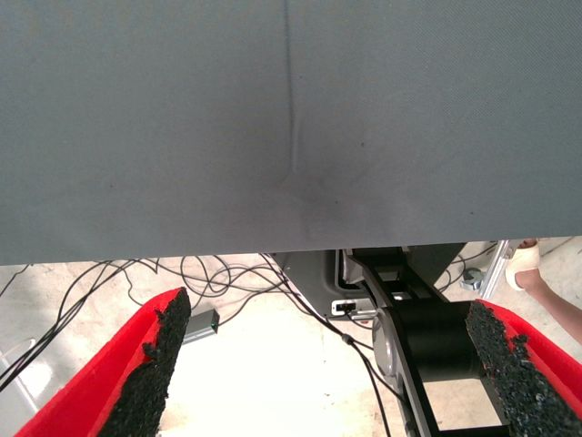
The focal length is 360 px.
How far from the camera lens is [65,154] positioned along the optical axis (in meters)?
0.22

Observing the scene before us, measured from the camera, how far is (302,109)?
0.722 ft

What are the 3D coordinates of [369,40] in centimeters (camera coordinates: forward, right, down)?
(20.4, 4.2, -10.5)

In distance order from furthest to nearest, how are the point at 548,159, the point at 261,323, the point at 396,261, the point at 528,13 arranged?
the point at 261,323, the point at 396,261, the point at 548,159, the point at 528,13

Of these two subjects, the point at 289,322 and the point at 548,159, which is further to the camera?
the point at 289,322

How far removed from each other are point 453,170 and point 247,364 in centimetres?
142.0

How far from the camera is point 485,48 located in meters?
0.21

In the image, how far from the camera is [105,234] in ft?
0.82

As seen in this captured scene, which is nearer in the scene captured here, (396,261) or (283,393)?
(396,261)

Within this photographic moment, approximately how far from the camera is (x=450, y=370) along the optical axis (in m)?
0.53

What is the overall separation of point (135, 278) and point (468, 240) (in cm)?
121.8

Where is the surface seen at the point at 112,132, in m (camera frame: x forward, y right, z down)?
(0.218, -0.115, -0.056)

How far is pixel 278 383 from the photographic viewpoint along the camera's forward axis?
154.7cm

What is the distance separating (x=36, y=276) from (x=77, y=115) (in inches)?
51.58

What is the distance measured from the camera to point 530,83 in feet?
0.73

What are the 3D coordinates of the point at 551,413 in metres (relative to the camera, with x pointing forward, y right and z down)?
(0.067, 0.049, 0.037)

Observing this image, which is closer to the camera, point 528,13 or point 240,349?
point 528,13

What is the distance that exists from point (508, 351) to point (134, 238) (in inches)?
9.50

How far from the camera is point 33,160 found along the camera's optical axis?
0.734 feet

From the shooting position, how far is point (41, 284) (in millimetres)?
1245

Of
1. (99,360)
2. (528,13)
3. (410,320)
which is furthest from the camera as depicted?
(410,320)

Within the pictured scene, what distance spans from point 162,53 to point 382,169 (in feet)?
0.51

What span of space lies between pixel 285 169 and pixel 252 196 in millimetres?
30
